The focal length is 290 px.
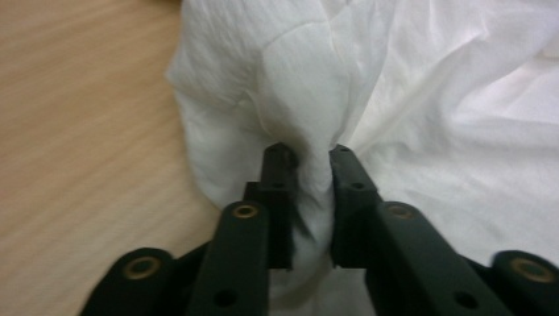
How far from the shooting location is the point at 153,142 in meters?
0.146

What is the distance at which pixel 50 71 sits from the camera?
0.488 ft

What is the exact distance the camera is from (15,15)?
15.5 cm

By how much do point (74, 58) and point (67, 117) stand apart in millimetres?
37

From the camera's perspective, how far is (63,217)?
12.5cm

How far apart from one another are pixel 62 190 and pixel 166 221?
0.160ft

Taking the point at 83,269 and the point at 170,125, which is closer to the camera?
the point at 83,269

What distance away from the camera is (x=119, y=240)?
126mm

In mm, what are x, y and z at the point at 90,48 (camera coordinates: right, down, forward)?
(-106, -62, 159)

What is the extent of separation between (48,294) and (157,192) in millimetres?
56

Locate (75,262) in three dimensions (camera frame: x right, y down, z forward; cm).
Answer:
(-8.6, 4.4, 12.0)

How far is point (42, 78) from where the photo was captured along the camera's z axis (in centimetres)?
14.6

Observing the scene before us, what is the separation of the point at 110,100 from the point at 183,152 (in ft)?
0.167

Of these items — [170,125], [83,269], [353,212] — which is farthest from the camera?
[170,125]

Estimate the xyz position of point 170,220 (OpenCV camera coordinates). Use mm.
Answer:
(-51, 29, 133)

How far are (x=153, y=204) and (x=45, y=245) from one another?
0.147 ft

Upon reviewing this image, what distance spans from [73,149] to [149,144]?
3.5 centimetres

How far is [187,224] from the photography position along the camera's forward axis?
0.127 m

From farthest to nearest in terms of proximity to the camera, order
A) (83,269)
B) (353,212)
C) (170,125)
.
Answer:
(170,125) → (83,269) → (353,212)

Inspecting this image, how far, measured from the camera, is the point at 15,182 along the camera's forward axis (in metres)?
0.125

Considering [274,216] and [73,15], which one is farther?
[73,15]

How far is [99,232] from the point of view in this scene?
0.126m

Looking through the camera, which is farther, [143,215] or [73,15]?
[73,15]
